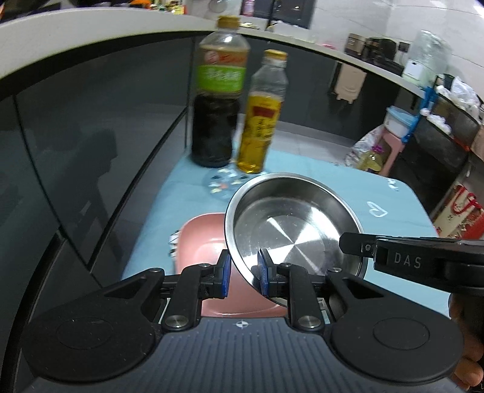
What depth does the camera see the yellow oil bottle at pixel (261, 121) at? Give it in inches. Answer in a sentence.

Seen from the camera, the yellow oil bottle at pixel (261, 121) lies at a depth of 13.5in.

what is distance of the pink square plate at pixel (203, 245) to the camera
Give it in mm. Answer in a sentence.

Measured from the camera, the pink square plate at pixel (203, 245) is 271mm away.

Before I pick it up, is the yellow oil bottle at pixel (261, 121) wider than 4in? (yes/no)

no

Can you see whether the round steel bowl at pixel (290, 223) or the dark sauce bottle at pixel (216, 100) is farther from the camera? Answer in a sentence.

Between the round steel bowl at pixel (290, 223) and the dark sauce bottle at pixel (216, 100), the one lying at greater depth is the dark sauce bottle.

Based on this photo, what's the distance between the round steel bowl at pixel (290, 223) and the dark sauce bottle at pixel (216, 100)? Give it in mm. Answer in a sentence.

As the crow flies, the round steel bowl at pixel (290, 223) to the dark sauce bottle at pixel (216, 100) is 231mm.

